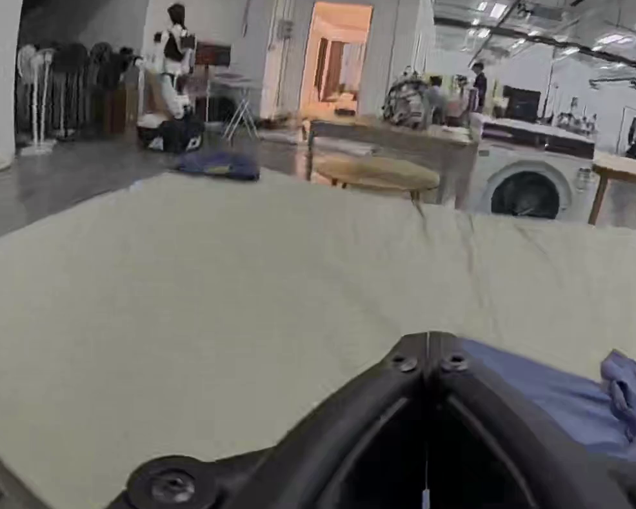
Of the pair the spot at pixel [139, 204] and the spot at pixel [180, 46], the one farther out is the spot at pixel [180, 46].
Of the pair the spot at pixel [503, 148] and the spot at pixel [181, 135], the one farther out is the spot at pixel [181, 135].
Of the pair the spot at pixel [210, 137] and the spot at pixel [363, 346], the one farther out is the spot at pixel [210, 137].
